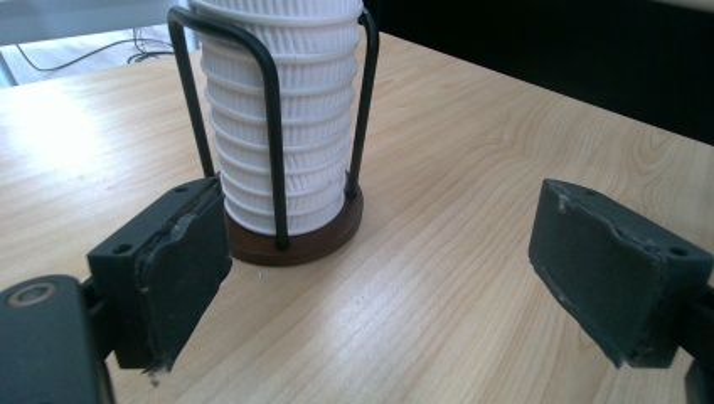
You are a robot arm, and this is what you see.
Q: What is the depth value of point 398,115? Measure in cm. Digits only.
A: 37.7
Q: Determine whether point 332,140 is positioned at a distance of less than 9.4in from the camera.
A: yes
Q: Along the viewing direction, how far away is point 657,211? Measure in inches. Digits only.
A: 11.7
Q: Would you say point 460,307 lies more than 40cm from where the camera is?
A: no
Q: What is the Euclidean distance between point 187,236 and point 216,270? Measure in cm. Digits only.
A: 1.5
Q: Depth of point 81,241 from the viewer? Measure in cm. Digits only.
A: 21.1
